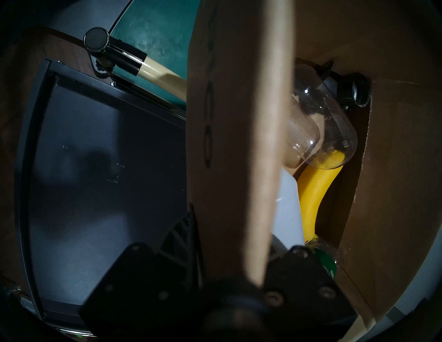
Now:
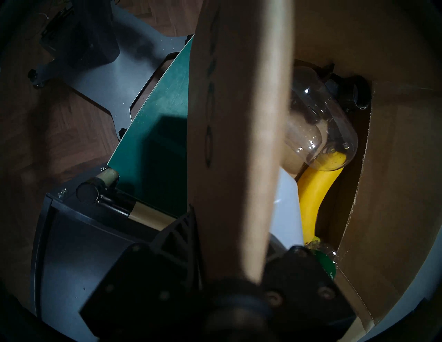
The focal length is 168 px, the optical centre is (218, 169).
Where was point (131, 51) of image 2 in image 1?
out of view
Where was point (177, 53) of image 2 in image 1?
out of view
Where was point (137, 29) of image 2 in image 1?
out of view
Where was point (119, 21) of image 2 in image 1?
out of view
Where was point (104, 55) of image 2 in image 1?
out of view
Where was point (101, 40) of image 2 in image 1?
out of view
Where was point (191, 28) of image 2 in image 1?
out of view
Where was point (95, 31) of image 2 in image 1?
out of view
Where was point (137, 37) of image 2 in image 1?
out of view
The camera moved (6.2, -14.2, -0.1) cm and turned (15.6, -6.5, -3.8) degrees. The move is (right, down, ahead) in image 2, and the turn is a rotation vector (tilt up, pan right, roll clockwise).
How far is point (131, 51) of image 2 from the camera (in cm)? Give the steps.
Same point in image 1: out of view, so can't triangulate
Estimated depth ≈ 83.1 cm
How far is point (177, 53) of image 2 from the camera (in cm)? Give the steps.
Same point in image 1: out of view, so can't triangulate
Estimated depth ≈ 94.0 cm
